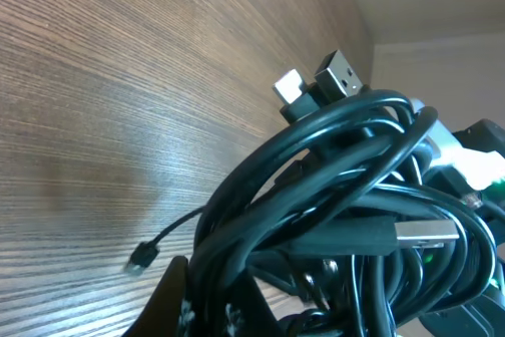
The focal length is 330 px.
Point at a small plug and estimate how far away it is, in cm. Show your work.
Pixel: (146, 251)
Opposite edges: (130, 273), (152, 243)
Apparent size = sqrt((152 - 130)^2 + (273 - 243)^2) = 37 px
Actual size: about 3.2 cm
Distance = focal length * actual size / apparent size = 330 * 3.2 / 37 = 28.5 cm
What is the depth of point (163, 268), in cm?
31.8
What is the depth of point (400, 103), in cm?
9.2
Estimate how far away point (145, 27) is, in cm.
27.2
